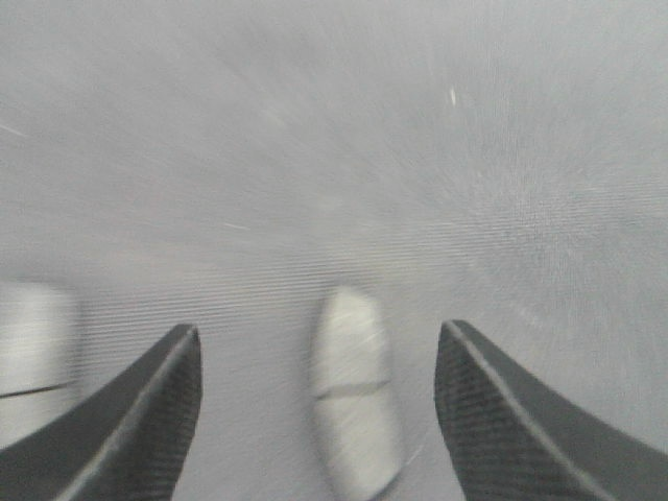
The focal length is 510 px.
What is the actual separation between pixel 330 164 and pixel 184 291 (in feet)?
0.417

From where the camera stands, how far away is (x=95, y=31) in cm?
38.4

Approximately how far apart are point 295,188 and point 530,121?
0.184 metres

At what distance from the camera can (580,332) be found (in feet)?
1.008

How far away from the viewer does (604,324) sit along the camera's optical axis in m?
0.311

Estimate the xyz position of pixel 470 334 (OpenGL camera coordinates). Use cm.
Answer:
(3.2, -2.3, -11.1)

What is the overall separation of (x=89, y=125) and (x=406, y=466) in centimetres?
28.6

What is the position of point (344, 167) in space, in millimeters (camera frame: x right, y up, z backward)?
(15, 41, -347)

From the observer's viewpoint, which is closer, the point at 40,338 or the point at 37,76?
the point at 40,338

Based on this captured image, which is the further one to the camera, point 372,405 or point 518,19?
point 518,19

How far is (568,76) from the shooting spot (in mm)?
405

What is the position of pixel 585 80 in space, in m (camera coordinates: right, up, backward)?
(0.205, 0.116, -0.405)

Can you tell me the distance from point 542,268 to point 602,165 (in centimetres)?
10.2

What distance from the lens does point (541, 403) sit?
3.32 inches

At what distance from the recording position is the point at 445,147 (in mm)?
363

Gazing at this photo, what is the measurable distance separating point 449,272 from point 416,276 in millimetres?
21

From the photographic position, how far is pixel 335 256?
316 millimetres

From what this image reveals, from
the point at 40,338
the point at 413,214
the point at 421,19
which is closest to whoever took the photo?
the point at 40,338

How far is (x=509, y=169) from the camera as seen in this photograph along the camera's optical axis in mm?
358

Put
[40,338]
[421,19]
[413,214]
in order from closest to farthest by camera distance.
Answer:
[40,338] < [413,214] < [421,19]

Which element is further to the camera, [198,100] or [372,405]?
[198,100]

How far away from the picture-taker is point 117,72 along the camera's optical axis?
368 millimetres

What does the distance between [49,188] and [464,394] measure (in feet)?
0.981
